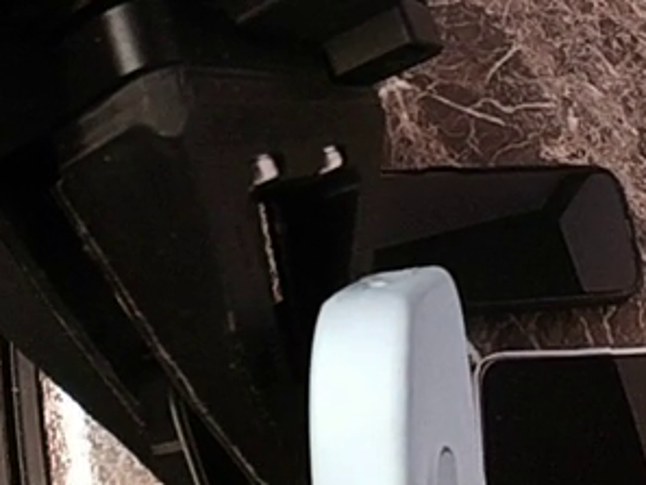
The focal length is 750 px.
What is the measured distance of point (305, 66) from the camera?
0.369 ft

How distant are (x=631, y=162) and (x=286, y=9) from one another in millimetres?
334

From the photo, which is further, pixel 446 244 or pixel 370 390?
pixel 446 244

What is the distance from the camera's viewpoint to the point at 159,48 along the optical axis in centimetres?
8.4

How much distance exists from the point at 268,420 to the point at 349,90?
58 millimetres

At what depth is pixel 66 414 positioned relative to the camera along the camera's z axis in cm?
31.9

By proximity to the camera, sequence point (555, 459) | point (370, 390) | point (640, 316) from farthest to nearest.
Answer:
point (640, 316) → point (555, 459) → point (370, 390)

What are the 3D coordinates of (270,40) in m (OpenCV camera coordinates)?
(-0.008, -0.029, 0.104)

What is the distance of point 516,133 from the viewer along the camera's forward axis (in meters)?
0.389

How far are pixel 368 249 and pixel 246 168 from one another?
40 millimetres

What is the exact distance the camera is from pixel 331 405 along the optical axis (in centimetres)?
8.7

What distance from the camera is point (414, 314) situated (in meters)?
0.092

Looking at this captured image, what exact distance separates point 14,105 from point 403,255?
0.267m

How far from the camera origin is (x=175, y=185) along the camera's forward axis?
0.086 metres

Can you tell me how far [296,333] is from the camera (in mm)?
120

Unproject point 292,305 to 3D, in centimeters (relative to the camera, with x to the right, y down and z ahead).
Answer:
(-0.5, 1.0, 12.3)

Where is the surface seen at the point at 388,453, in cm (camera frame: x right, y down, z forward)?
(0.7, 2.5, 8.5)

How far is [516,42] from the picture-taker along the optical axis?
1.374 feet

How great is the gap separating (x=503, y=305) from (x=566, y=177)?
0.079 m

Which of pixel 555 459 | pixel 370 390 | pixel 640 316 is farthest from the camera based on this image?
pixel 640 316

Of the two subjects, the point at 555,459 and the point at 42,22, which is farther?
the point at 555,459
